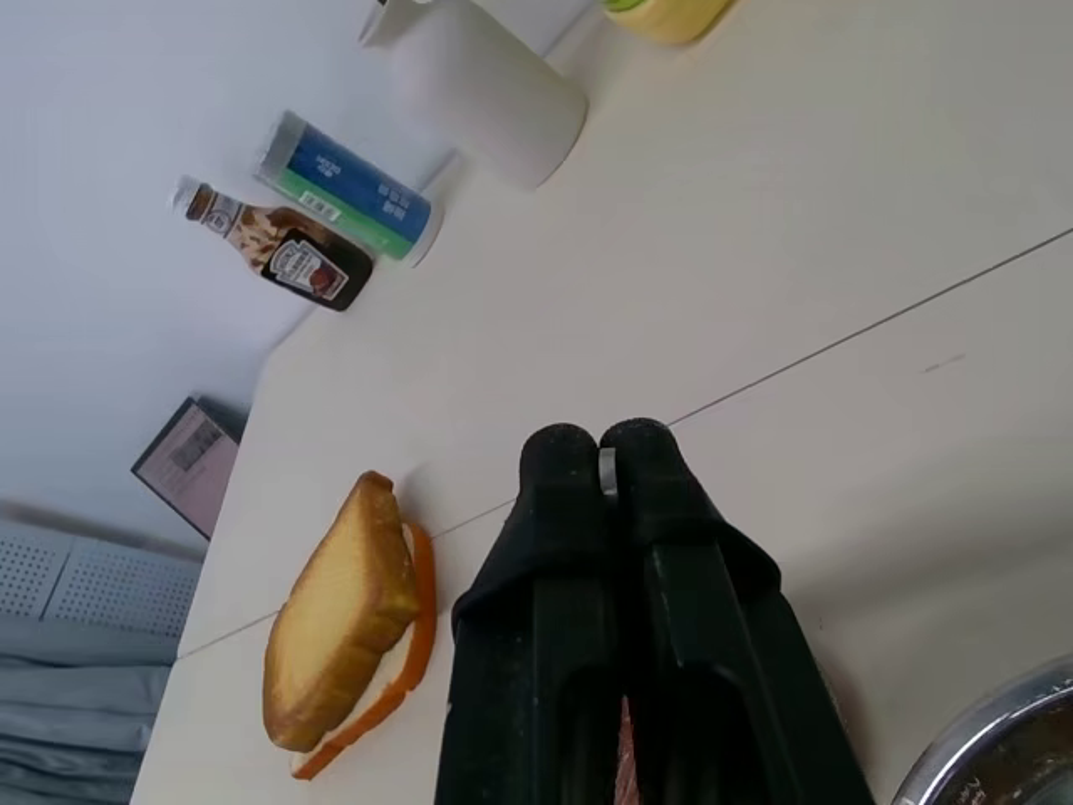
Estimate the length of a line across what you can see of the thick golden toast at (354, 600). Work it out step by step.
True size ~ 13.5 cm
Endpoints: (270, 738), (402, 524)
Apparent size = sqrt((402 - 270)**2 + (738 - 524)**2) = 251 px
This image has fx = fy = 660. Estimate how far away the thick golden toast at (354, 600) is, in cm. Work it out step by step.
Distance = focal length * true size / apparent size = 660 * 13.5 / 251 = 35.5 cm
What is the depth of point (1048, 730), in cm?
12.8
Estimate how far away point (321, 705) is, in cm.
33.7
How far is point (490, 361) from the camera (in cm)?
40.4
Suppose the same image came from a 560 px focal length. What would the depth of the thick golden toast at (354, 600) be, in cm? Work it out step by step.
Distance = focal length * true size / apparent size = 560 * 13.5 / 251 = 30.1 cm
